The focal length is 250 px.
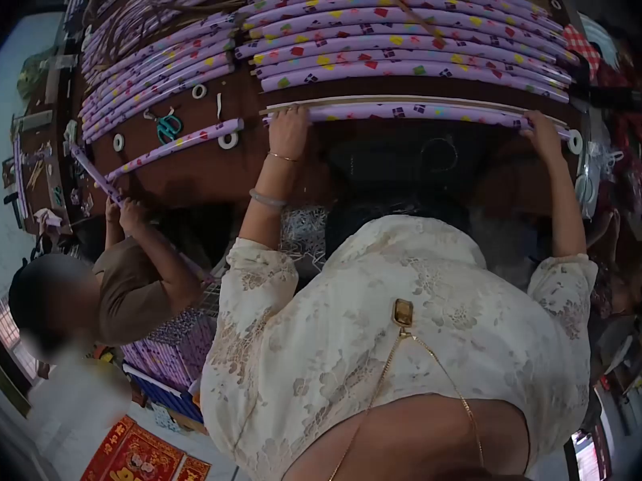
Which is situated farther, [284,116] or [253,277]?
[284,116]

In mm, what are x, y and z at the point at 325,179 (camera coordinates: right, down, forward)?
(9, -131, 514)

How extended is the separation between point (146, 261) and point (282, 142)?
50.1cm

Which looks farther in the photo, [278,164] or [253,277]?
[278,164]

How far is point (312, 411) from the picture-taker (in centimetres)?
14.0

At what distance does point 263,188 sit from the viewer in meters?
0.388

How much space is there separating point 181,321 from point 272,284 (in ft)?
4.122

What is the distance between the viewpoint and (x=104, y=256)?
53.9cm

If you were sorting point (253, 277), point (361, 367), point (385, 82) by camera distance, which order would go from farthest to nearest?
point (385, 82)
point (253, 277)
point (361, 367)

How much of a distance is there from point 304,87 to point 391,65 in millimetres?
175

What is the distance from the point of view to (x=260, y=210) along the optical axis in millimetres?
388

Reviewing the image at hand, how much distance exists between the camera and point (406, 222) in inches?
13.03

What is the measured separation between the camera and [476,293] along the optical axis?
193 mm

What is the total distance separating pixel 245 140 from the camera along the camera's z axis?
50.3 cm

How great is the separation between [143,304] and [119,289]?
8.1 centimetres

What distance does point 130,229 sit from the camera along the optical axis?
20.98 inches

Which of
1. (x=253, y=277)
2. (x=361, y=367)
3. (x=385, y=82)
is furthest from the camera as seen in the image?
(x=385, y=82)

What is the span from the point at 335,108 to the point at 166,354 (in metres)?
1.379

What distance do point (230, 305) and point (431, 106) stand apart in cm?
47.1

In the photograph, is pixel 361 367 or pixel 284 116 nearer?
pixel 361 367

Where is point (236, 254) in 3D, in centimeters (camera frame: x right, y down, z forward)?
(-13.3, 2.2, 37.2)

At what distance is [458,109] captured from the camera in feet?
1.211

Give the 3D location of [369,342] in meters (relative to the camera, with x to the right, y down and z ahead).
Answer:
(0.037, 0.078, 0.176)
